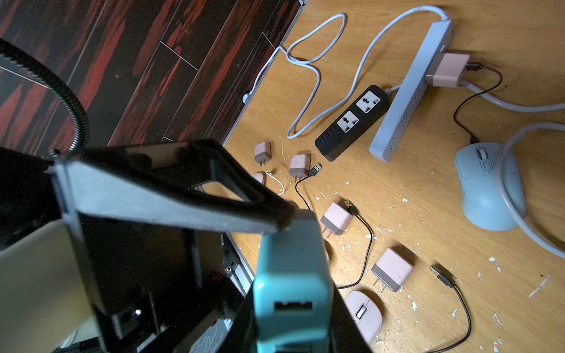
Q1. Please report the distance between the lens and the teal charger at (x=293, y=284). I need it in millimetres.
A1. 64 mm.

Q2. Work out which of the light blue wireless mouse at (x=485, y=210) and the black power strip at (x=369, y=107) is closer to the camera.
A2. The light blue wireless mouse.

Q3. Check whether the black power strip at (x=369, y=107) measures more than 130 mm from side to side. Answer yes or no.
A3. No.

